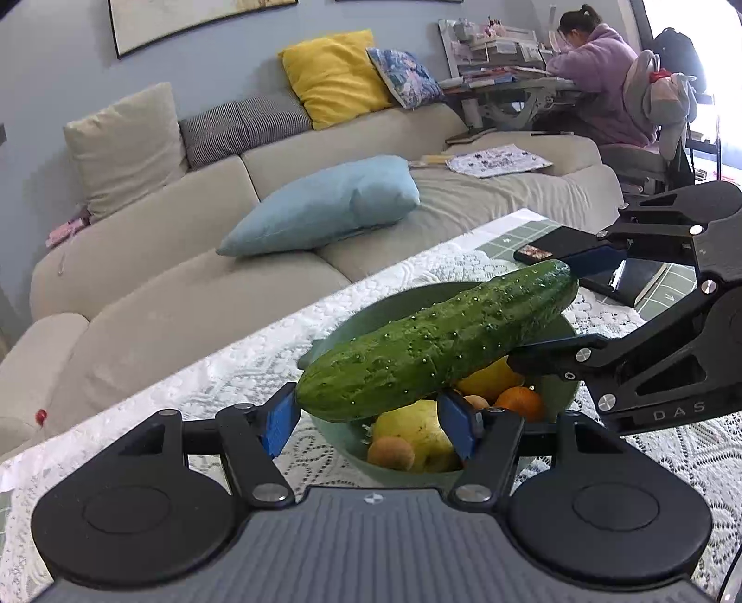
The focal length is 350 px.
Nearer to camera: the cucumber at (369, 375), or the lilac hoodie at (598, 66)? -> The cucumber.
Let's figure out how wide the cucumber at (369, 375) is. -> 1.4 inches.
